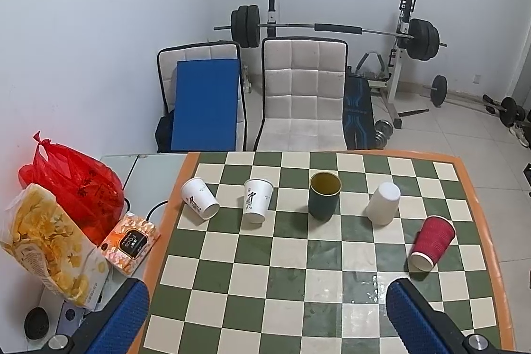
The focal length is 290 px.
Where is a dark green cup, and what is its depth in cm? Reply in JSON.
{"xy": [324, 195], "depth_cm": 61.0}
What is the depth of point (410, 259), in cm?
59.6
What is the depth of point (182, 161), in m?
0.845
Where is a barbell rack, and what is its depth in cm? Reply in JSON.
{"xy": [335, 29], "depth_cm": 175.9}
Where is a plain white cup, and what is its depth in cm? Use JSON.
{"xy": [382, 204], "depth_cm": 63.1}
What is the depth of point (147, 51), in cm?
111.4
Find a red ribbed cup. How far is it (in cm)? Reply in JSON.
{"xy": [431, 243], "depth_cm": 56.0}
